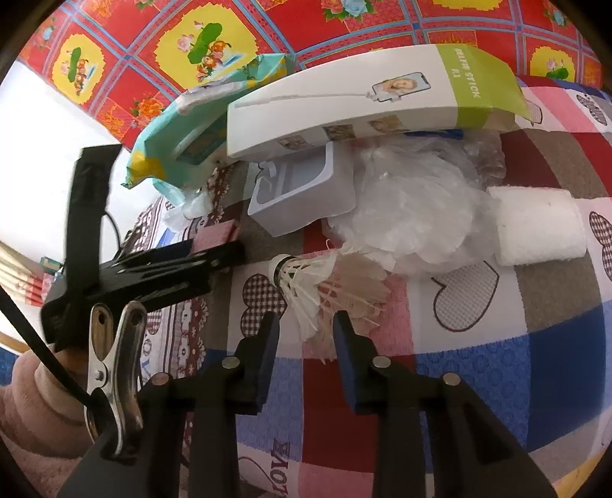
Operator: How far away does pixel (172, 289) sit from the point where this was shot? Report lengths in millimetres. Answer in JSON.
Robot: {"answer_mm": 125}
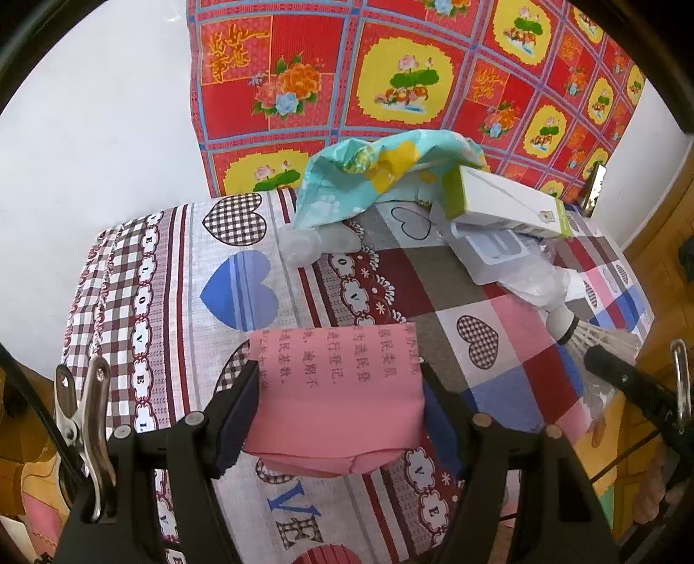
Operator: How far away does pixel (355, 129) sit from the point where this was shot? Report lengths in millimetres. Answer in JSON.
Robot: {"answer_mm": 261}
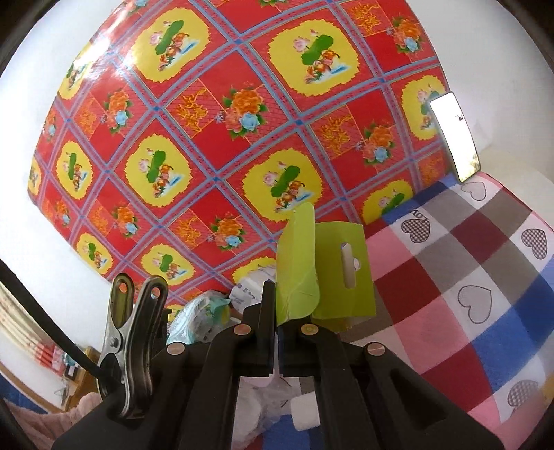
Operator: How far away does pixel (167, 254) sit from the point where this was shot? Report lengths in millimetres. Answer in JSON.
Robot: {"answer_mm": 391}
